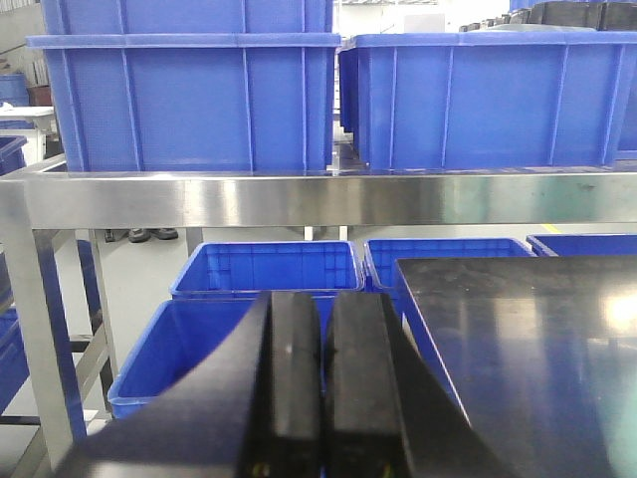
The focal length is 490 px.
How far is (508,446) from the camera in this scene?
31.4cm

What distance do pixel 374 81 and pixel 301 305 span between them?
514mm

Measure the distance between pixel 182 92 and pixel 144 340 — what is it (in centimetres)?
48.8

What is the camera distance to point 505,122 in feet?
1.976

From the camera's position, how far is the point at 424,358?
44.3cm

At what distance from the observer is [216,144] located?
1.935 ft

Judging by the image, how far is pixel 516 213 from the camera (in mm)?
576

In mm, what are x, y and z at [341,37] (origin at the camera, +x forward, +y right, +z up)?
(568, 40, 208)

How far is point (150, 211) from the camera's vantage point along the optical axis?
56.5 cm

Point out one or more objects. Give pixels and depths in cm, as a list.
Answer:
- long stainless-steel shelf (300, 199): 56.9 cm

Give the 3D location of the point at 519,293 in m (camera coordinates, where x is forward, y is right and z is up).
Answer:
(0.517, 0.222, -0.079)

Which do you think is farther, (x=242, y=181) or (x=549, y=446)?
(x=242, y=181)

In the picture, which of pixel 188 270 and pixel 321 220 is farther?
pixel 188 270

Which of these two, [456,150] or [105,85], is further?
[456,150]

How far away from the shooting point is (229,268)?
1338 millimetres

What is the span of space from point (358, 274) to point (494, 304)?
28.05 inches

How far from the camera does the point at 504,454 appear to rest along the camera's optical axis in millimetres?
307

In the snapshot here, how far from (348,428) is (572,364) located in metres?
0.391
